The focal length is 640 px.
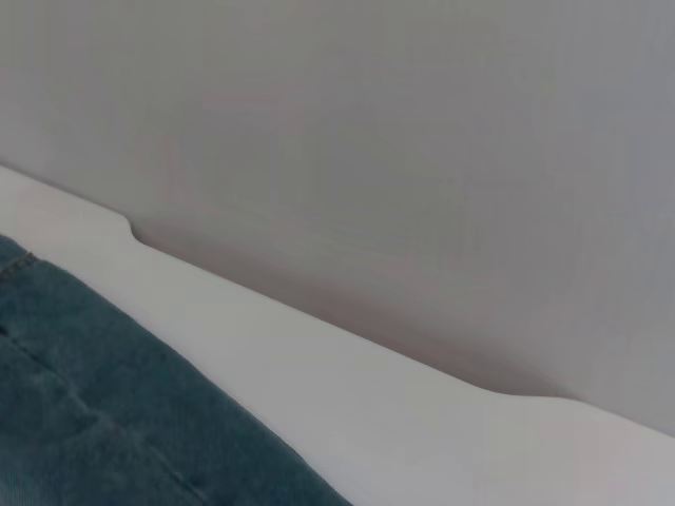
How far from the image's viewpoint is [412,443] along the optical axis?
33.6 centimetres

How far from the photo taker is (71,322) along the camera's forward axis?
394 millimetres

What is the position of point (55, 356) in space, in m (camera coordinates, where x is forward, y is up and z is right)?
(0.368, -0.058, -0.165)

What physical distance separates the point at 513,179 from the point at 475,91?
5.0 cm

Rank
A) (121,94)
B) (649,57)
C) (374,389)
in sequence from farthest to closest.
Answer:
(121,94) → (374,389) → (649,57)

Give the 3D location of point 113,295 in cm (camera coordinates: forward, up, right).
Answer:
(45.6, -2.9, -16.4)

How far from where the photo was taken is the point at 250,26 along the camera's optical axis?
395mm

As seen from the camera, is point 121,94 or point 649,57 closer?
point 649,57

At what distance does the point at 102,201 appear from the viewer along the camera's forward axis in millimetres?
585

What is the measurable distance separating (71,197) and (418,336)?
372 millimetres

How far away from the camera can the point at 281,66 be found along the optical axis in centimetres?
39.4

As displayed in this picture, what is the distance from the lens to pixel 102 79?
0.506 meters

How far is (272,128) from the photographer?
16.53 inches

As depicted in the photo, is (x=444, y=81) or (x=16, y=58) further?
(x=16, y=58)

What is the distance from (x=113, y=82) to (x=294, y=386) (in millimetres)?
288

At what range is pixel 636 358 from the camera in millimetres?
338

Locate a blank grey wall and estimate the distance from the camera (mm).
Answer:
[422, 158], 361 mm

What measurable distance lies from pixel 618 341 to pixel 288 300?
0.781ft
